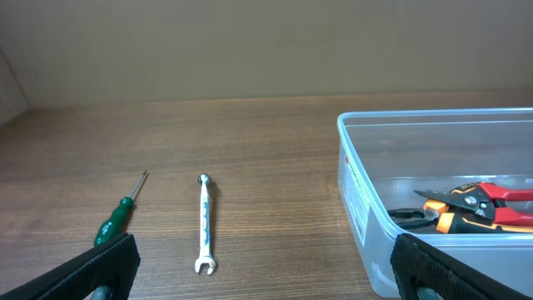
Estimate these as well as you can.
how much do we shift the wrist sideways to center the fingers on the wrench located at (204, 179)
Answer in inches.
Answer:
left by 3.2 inches
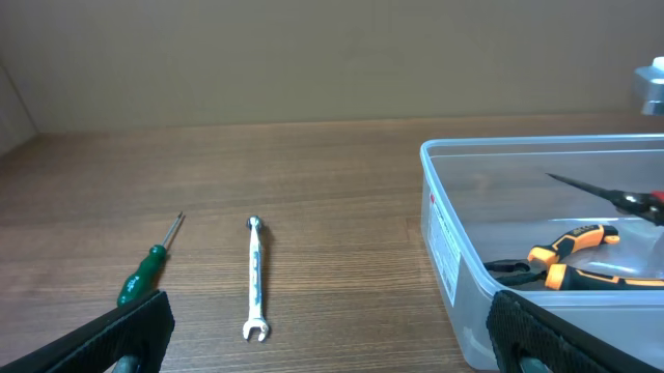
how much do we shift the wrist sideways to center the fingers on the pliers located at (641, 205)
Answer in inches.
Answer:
right by 10.2 inches
